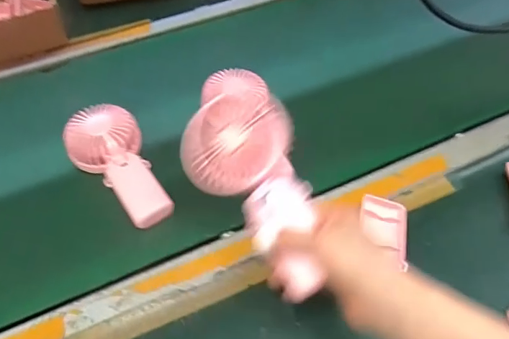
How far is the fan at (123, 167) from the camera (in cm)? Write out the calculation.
Endpoints: (89, 106), (143, 228)
Real span ~ 15.5 cm
Span in the image = sqrt((143 - 89)**2 + (228 - 106)**2) = 133 px
Focal length ~ 440 px
Distance = focal length * real span / span in the image = 440 * 15.5 / 133 = 51.3 cm
